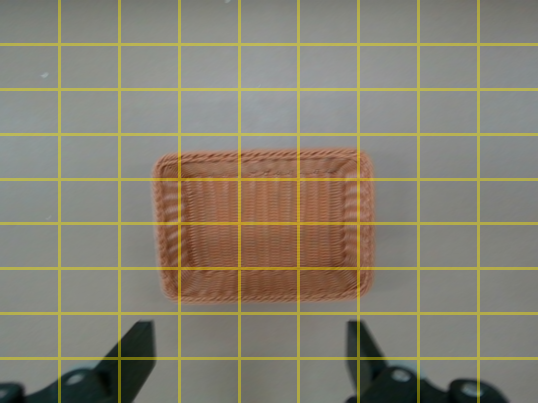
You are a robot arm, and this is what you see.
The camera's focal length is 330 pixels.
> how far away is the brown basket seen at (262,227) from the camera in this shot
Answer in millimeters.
Somewhere near 573 millimeters.
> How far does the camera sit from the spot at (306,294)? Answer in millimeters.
Depth: 523 millimeters.
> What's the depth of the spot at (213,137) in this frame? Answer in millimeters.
I'd say 555 millimeters.
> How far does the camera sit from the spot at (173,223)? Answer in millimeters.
About 533 millimeters from the camera.
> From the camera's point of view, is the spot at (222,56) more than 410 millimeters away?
yes
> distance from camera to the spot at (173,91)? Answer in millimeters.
Roughly 544 millimeters from the viewpoint.
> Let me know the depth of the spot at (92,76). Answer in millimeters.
I'd estimate 541 millimeters.
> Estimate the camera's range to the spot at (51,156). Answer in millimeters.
I'd estimate 560 millimeters.
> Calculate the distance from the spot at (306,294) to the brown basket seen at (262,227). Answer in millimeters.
Roughly 137 millimeters in a straight line.
